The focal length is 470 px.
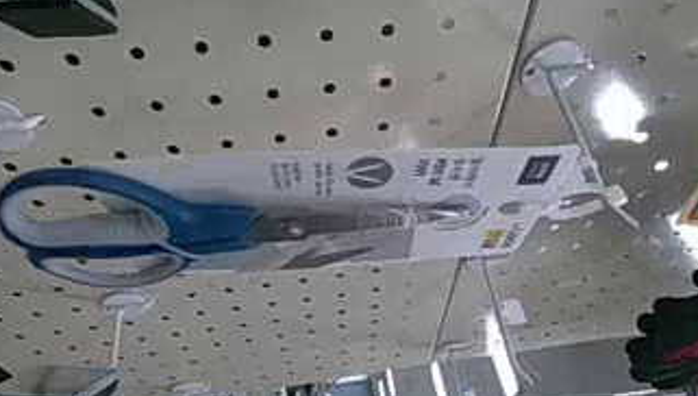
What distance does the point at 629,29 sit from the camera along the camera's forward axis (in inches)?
9.49

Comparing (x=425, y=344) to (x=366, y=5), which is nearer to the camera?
(x=366, y=5)

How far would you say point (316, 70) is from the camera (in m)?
0.234

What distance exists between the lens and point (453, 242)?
0.205m

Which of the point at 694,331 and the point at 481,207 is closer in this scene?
the point at 481,207

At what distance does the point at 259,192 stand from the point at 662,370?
333mm

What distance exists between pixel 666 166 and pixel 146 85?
335 millimetres

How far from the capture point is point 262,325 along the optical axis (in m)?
0.412

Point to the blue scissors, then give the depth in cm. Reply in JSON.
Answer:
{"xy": [207, 223], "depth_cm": 15.9}

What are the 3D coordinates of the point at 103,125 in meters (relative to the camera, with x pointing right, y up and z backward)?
(-0.125, 0.037, -0.239)

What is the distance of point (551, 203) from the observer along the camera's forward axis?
19.2cm

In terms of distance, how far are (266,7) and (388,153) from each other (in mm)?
101

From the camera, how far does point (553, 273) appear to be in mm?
417

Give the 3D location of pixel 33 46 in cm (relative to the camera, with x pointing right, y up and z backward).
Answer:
(-13.8, 6.6, -20.5)

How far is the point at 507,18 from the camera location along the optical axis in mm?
228

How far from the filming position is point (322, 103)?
9.78 inches

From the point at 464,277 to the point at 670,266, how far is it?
20.5 cm

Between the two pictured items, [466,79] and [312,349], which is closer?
[466,79]
